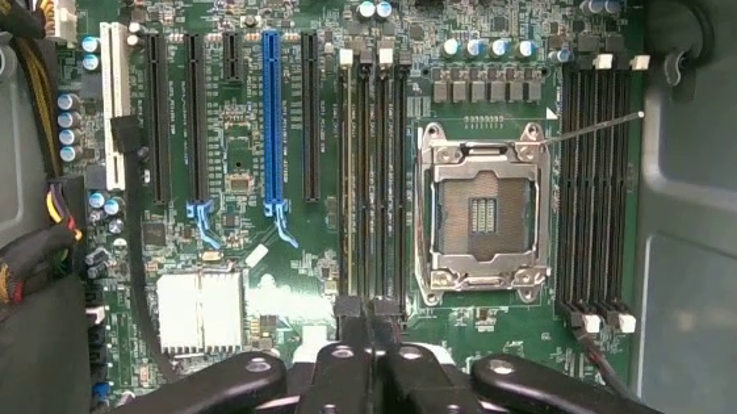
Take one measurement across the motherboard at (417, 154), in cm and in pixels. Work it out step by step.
Real size ~ 32.0 cm
Endpoints: (68, 169), (639, 145)
Size in pixels = sqrt((639 - 68)**2 + (169 - 145)**2) = 572 px
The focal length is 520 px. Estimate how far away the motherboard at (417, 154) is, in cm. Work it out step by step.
Distance = focal length * real size / size in pixels = 520 * 32.0 / 572 = 29.1 cm
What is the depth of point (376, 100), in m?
0.283
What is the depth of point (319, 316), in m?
0.293
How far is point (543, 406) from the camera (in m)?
0.091
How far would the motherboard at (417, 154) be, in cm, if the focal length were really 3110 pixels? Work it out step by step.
Distance = focal length * real size / size in pixels = 3110 * 32.0 / 572 = 174.0 cm
